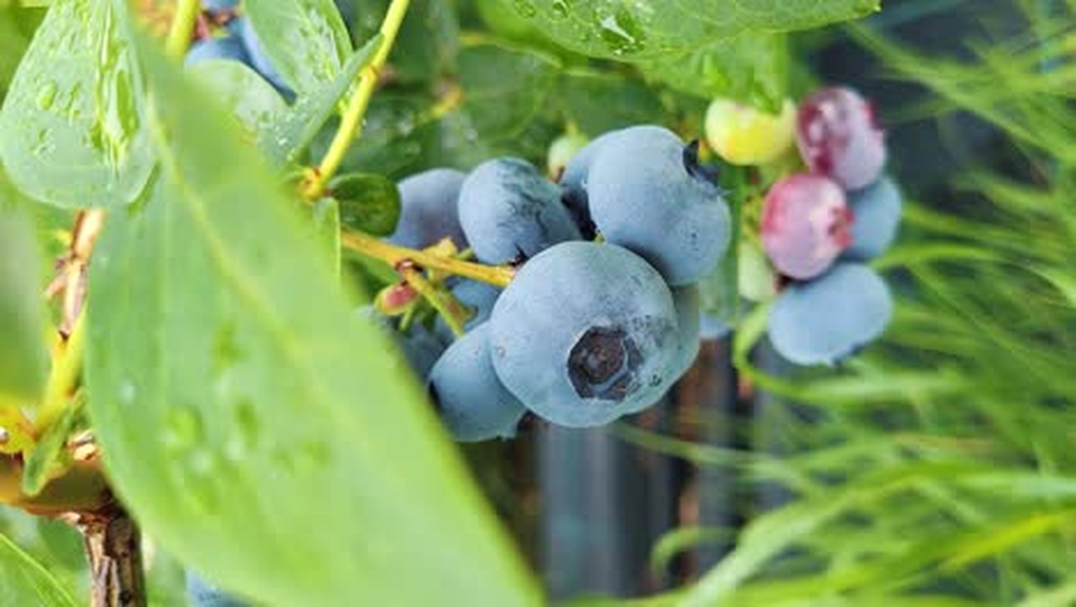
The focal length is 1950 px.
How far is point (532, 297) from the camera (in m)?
0.15
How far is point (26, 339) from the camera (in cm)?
11.0
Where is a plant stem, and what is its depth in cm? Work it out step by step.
Pixel: (426, 260)
Opposite edges: (341, 240), (511, 279)
Size in the image = sqrt((511 - 341)^2 + (279 - 240)^2) = 174 px
True size: about 1.5 cm
Distance from the camera = focal length * true size / size in the image = 1950 * 1.5 / 174 = 16.8 cm
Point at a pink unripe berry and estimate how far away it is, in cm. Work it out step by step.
Pixel: (805, 224)
Opposite edges: (798, 279), (812, 173)
Size in the image = sqrt((812 - 798)^2 + (279 - 173)^2) = 107 px
True size: about 1.2 cm
Distance from the camera = focal length * true size / size in the image = 1950 * 1.2 / 107 = 21.9 cm
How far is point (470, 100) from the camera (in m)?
0.24
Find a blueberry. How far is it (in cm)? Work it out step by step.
Pixel: (585, 334)
Opposite edges: (490, 343), (677, 325)
Size in the image = sqrt((677 - 490)^2 + (343 - 325)^2) = 188 px
True size: about 1.5 cm
Distance from the camera = focal length * true size / size in the image = 1950 * 1.5 / 188 = 15.6 cm
